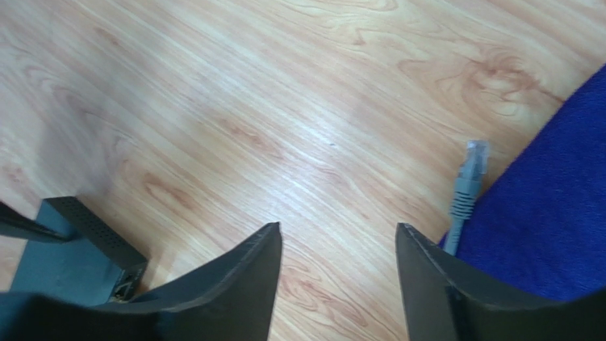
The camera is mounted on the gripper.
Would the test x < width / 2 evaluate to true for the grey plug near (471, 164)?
no
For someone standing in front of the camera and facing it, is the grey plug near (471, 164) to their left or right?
left
